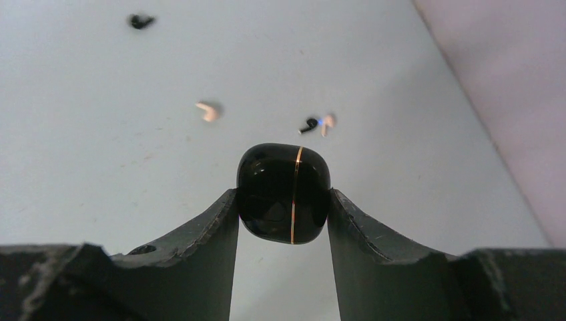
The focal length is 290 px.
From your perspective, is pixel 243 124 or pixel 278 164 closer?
pixel 278 164

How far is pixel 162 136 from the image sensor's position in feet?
1.199

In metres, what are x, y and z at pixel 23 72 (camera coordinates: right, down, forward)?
(-0.301, -0.102, 0.327)

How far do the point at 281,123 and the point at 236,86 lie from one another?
8.2cm

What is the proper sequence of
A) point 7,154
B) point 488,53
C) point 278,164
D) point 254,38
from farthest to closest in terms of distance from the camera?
1. point 488,53
2. point 254,38
3. point 7,154
4. point 278,164

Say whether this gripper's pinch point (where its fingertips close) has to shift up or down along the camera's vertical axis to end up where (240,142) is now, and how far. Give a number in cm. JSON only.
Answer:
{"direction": "up", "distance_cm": 4.4}

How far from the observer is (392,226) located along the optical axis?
456mm

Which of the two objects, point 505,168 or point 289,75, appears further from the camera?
point 505,168

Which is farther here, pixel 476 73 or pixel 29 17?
pixel 476 73

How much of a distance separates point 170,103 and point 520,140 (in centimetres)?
58.5

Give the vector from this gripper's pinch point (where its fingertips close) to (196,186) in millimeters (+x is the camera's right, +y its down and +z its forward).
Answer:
(-115, 15, 223)

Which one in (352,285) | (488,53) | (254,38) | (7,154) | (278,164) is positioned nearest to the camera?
(352,285)

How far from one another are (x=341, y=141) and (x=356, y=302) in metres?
0.369

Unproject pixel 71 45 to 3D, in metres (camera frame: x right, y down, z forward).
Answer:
(-0.259, -0.141, 0.344)

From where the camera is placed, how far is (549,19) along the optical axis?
39.3 cm

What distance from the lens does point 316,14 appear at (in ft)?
1.479

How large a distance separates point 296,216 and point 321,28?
399 millimetres

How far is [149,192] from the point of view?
0.355 meters

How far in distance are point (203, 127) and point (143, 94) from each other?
0.276ft

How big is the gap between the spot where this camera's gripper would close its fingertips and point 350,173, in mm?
309

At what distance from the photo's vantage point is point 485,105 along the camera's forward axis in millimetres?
523

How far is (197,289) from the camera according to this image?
71mm

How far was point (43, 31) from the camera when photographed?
13.25 inches

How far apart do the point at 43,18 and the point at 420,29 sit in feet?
1.850

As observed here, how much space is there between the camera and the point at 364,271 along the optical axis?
0.254 ft

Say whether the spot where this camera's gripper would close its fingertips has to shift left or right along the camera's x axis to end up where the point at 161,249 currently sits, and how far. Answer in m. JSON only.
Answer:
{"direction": "left", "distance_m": 0.031}

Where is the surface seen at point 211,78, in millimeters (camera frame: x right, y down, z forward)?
(-100, -114, 392)
